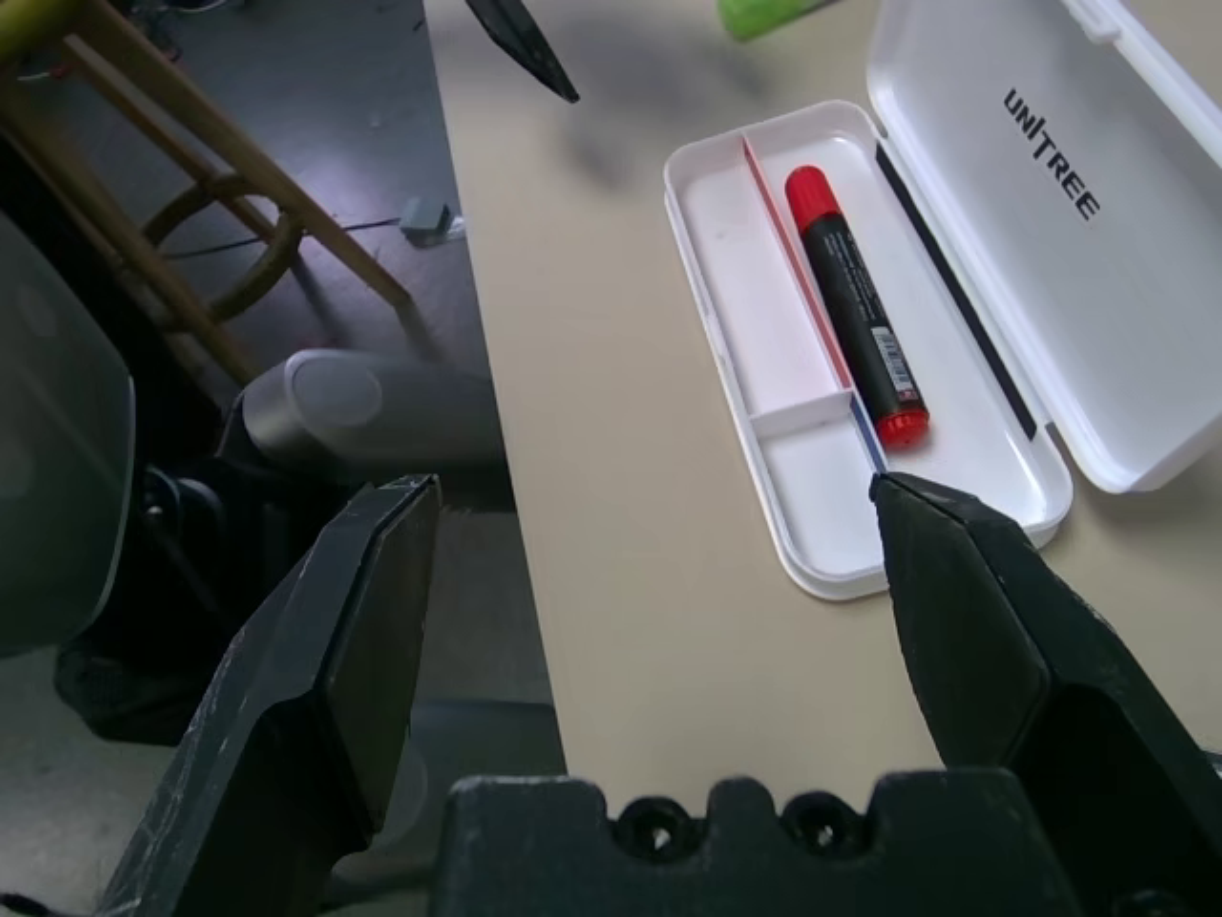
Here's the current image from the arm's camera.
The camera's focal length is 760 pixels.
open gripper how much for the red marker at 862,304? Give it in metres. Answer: about 0.02 metres
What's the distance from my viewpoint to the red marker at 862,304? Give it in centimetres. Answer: about 27 centimetres
